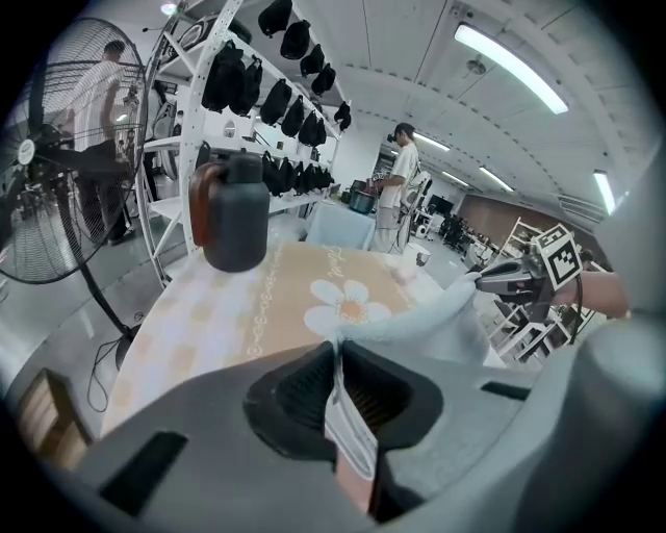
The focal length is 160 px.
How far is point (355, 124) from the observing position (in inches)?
158.89

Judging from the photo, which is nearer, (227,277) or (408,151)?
(227,277)

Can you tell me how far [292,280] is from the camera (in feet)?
1.049

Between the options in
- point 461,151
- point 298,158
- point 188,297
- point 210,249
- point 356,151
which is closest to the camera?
point 188,297

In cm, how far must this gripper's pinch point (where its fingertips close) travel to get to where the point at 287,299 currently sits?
18.8

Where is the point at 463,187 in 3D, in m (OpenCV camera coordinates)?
(4.912, -2.918, 4.646)

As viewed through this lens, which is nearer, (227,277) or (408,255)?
(227,277)

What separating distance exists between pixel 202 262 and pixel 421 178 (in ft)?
5.699

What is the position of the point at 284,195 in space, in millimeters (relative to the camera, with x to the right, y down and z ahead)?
(-402, -558, 1177)

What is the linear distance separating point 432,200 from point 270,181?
20.042ft

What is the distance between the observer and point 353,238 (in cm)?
166.5

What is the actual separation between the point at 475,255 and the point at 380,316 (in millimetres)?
2332

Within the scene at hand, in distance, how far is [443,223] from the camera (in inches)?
192.94

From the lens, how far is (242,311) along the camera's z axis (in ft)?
0.730

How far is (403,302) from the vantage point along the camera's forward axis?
1.162 ft

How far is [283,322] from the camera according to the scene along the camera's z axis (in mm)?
232

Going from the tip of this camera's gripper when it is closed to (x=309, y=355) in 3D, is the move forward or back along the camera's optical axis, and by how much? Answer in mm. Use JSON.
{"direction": "back", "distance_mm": 27}

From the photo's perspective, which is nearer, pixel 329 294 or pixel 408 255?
pixel 329 294

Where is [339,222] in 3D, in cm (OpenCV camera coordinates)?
(5.4, -44.1, 161.2)

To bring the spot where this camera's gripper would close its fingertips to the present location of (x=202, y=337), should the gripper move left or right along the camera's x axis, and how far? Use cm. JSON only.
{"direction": "left", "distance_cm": 18.7}

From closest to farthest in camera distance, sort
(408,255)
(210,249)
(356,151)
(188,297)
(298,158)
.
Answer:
(188,297) → (210,249) → (408,255) → (298,158) → (356,151)

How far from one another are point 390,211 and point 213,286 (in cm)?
154.1

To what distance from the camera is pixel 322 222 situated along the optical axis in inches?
64.32

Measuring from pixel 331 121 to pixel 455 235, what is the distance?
545.0 centimetres

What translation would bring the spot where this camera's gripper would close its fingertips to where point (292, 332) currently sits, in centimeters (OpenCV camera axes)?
(-7.1, 4.9, 11.1)

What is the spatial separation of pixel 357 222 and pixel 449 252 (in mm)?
4347

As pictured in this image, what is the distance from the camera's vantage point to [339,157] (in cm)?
458.4
